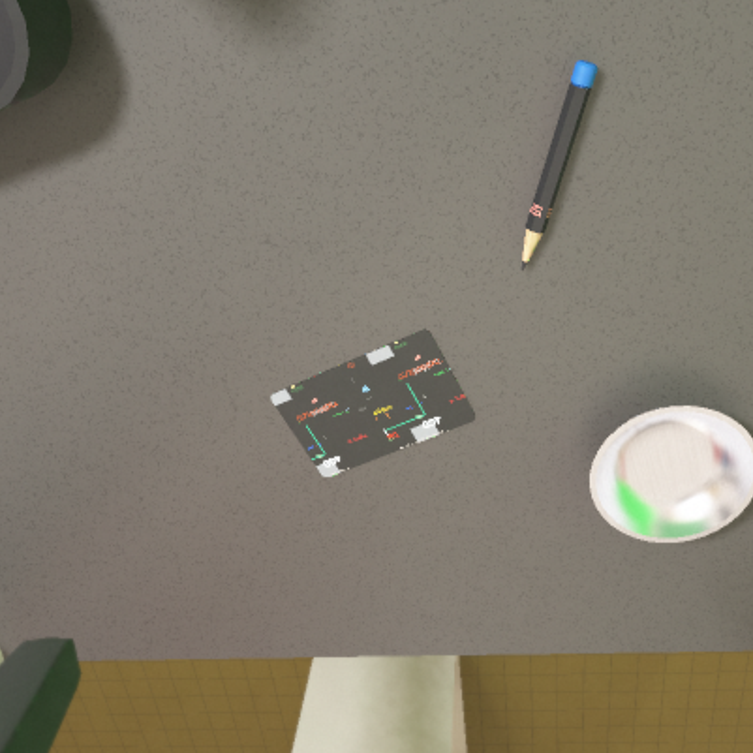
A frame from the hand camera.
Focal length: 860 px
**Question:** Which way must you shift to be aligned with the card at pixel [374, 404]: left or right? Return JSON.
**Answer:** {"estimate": "left"}

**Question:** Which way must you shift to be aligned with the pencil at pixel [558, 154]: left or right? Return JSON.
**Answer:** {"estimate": "right"}

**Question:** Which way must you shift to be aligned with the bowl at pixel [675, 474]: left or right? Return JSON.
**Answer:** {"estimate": "right"}

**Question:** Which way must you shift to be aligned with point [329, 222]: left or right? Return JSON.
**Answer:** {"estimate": "left"}

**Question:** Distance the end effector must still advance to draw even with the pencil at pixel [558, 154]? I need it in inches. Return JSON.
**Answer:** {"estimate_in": 10.4}

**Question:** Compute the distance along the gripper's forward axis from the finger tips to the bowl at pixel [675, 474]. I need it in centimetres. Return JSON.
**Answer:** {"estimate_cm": 26.5}

